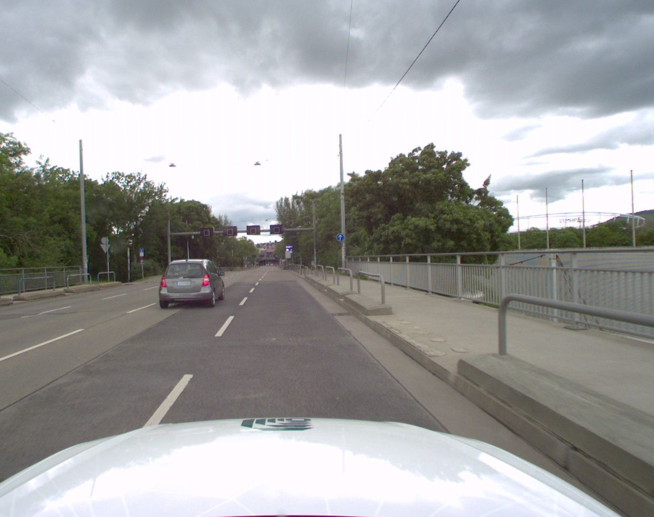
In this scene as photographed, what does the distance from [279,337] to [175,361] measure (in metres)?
2.33

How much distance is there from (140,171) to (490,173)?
45.0 metres

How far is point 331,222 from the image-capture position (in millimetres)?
48615

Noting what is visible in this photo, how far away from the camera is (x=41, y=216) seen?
29.3 meters

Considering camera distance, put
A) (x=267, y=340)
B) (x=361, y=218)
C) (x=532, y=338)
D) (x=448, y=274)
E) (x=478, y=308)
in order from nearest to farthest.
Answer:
(x=532, y=338) → (x=267, y=340) → (x=478, y=308) → (x=448, y=274) → (x=361, y=218)

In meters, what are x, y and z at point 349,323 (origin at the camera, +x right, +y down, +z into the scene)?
(0.48, 1.45, 9.84)

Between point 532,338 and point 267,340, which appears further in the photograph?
point 267,340

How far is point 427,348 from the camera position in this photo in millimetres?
6299

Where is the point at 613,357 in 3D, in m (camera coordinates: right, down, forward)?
(3.41, 1.18, 5.68)

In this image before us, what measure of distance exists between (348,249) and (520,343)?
97.6 feet

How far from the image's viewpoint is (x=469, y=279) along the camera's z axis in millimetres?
11693

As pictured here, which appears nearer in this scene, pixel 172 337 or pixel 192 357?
pixel 192 357

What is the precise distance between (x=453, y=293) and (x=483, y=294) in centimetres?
176

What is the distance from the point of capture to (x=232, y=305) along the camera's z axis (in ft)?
46.3

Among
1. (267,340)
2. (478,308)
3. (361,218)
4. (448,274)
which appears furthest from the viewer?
(361,218)

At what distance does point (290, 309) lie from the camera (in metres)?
12.7

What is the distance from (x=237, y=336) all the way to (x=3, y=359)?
393cm

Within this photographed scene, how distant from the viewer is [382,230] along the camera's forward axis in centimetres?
2666

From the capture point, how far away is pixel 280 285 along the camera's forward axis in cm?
2471

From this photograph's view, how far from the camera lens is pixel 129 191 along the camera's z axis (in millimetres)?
55609

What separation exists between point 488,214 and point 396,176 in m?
5.18

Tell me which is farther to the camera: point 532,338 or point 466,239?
point 466,239

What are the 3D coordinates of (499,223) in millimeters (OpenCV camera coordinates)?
(8922, -1843, 23973)
